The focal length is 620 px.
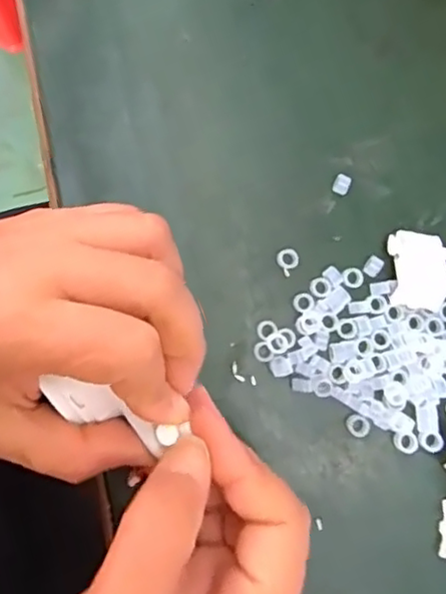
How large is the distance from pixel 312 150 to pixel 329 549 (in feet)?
0.57

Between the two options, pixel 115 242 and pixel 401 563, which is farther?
pixel 401 563

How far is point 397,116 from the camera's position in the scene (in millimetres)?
297

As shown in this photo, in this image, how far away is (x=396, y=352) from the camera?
288 millimetres

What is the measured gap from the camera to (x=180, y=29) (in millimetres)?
292

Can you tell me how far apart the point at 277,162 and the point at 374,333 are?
8.9cm

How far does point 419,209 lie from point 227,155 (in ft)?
0.31

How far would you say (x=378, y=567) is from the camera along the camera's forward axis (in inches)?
11.34

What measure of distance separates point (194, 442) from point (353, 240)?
4.76 inches

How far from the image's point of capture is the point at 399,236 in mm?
290

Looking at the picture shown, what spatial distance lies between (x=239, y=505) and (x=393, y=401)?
0.10 metres

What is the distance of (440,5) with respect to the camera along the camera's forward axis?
305mm

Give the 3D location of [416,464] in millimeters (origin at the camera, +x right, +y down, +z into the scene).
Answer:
(81, 68, 288)

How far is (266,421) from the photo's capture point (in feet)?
0.94

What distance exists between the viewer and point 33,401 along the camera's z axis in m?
0.23

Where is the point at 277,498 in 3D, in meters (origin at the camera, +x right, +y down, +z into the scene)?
(0.017, 0.064, 0.222)

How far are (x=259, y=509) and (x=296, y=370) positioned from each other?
2.98 inches

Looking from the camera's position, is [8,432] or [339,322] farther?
[339,322]

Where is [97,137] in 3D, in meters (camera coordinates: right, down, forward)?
(-0.060, -0.077, 0.286)

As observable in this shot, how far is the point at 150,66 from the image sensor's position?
0.29 metres
